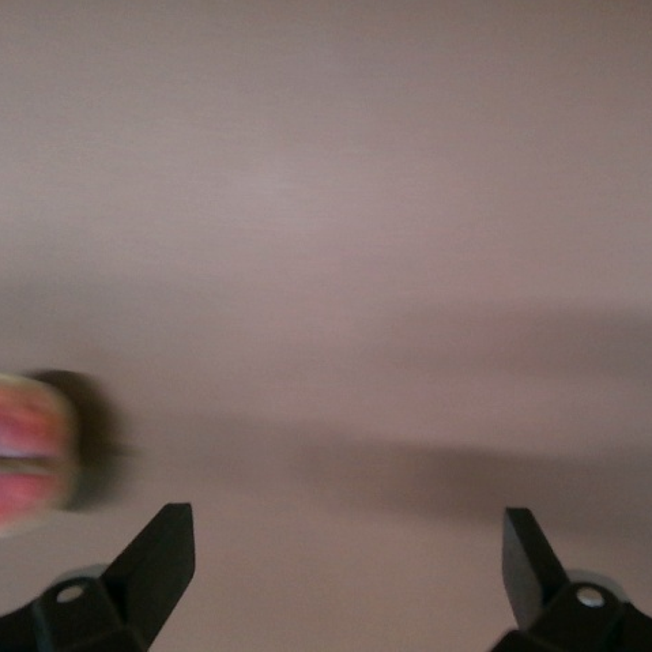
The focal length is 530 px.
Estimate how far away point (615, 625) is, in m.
0.10
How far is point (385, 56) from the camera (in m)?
0.24
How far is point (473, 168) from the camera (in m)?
0.24
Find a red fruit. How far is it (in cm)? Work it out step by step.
Pixel: (12, 464)
Opposite edges: (12, 376), (12, 531)
Apparent size = 531 - 376 = 155 px
Actual size ~ 7.4 cm
Distance from the camera = focal length * actual size / apparent size = 530 * 7.4 / 155 = 25.3 cm
